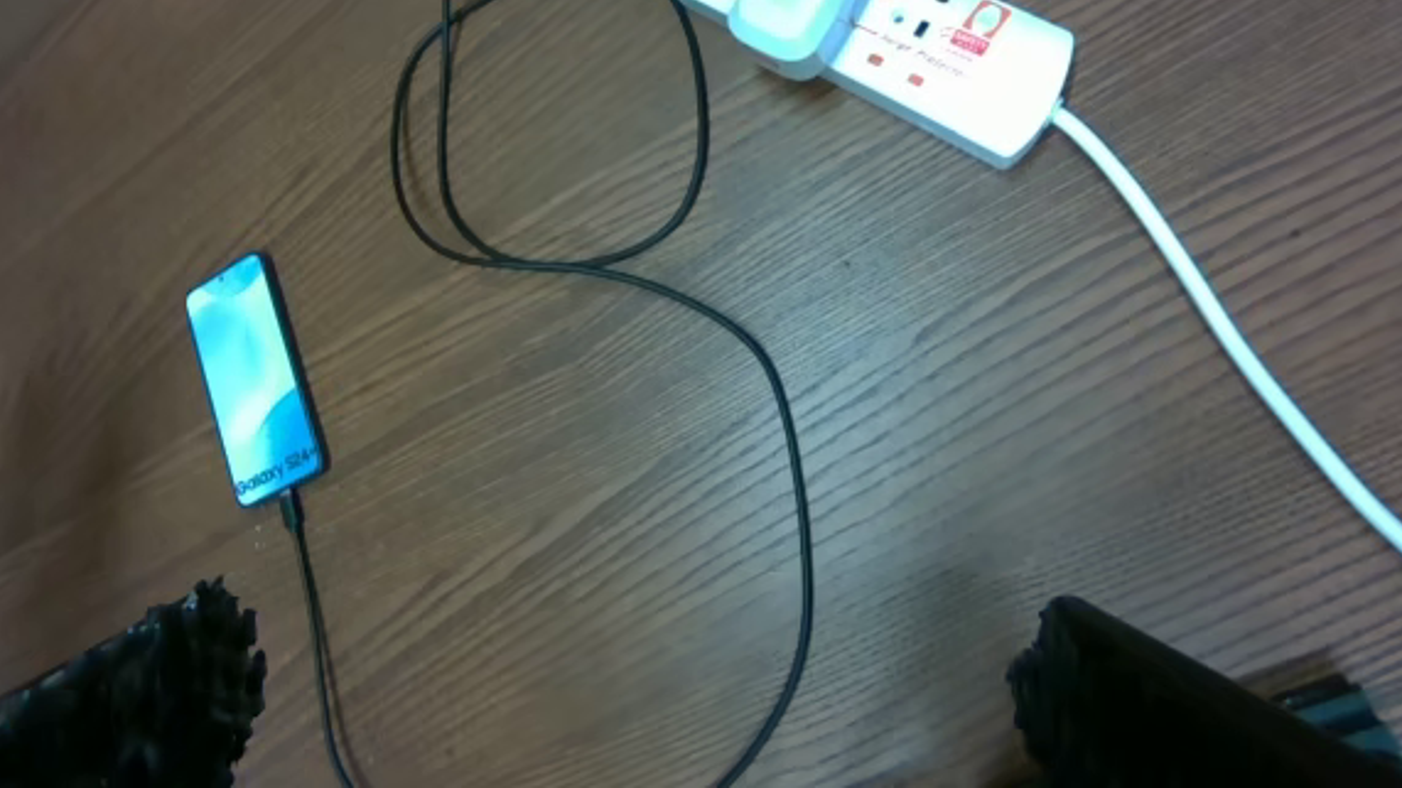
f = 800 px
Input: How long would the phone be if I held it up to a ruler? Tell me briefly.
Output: Roughly 153 mm.
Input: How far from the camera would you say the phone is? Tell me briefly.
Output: Around 517 mm.
